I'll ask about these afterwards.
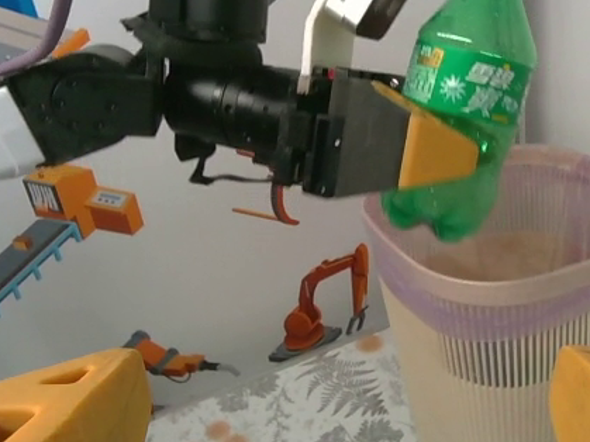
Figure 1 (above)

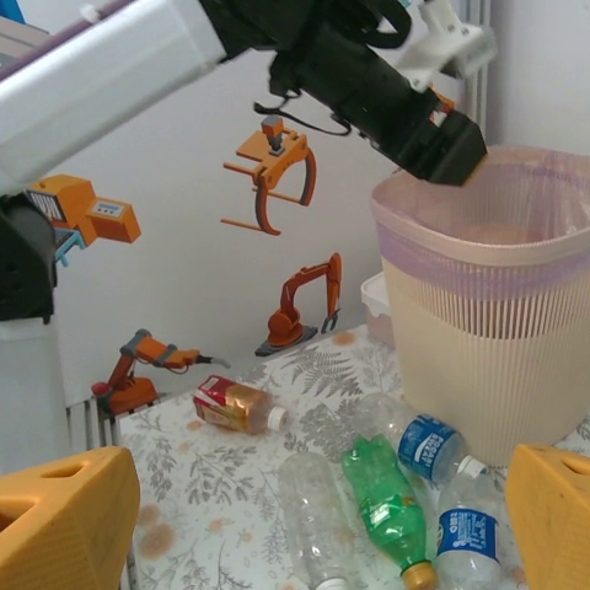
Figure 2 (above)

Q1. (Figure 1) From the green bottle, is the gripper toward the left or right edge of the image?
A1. left

